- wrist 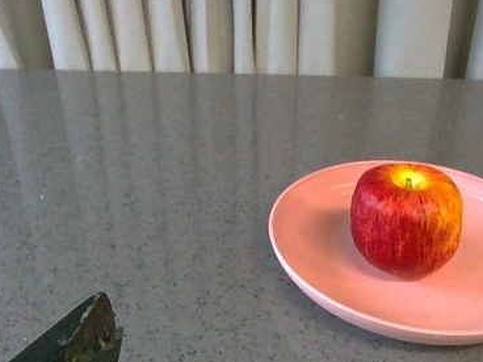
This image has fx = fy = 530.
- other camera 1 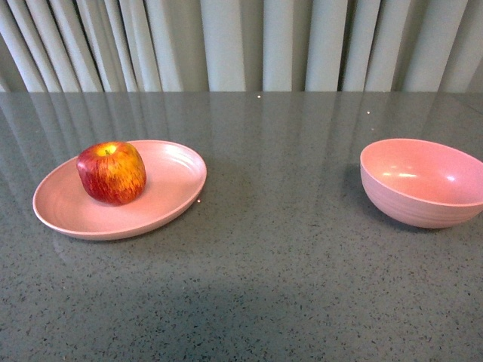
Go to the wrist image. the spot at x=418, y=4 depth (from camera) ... 66.7 centimetres
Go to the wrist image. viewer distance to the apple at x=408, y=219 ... 29.5 centimetres
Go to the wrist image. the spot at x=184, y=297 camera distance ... 32.9 centimetres
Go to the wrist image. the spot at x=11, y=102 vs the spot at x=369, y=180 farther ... the spot at x=11, y=102
